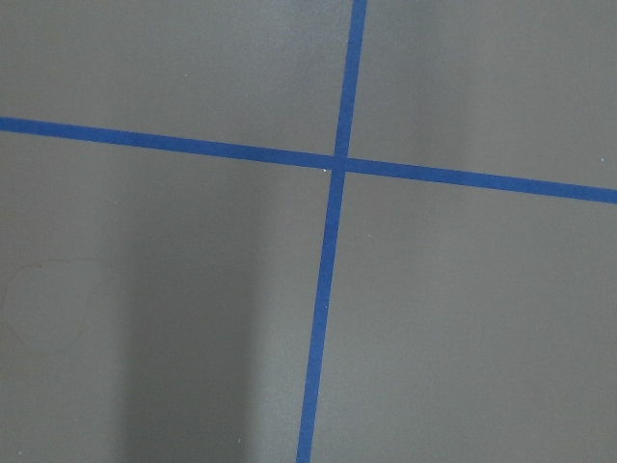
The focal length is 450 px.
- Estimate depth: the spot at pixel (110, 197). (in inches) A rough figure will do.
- I'd estimate 13 inches.
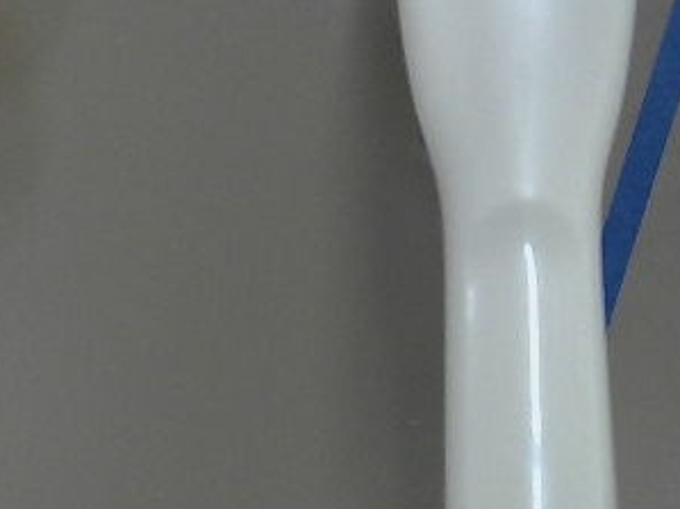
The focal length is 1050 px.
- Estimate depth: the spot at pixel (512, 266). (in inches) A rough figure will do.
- I'd estimate 6 inches.
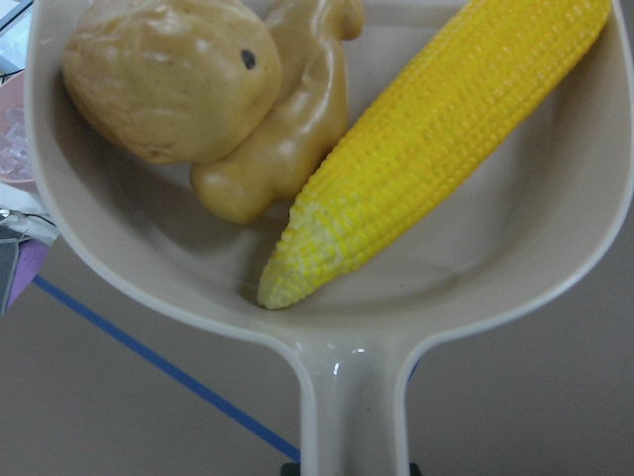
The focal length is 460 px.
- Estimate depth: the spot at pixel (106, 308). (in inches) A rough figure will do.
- I'd estimate 19 inches.
